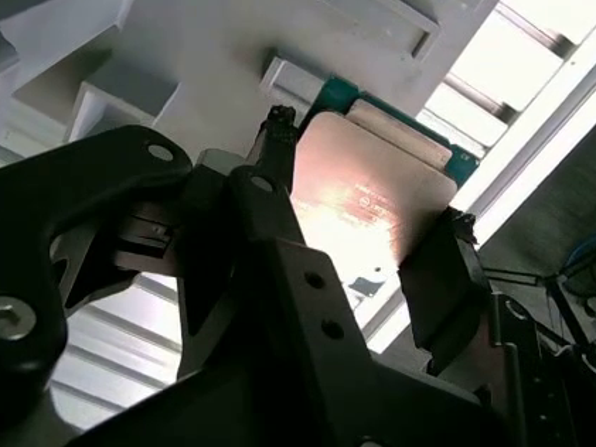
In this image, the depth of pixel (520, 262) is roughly 136 cm.
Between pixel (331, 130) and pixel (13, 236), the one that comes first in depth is pixel (13, 236).
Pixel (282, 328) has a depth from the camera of 8 cm.
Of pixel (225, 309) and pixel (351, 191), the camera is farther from pixel (351, 191).
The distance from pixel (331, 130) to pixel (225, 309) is 6 cm.
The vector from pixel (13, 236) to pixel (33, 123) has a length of 25 cm.
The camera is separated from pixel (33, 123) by 30 cm.
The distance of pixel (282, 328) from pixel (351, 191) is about 7 cm.
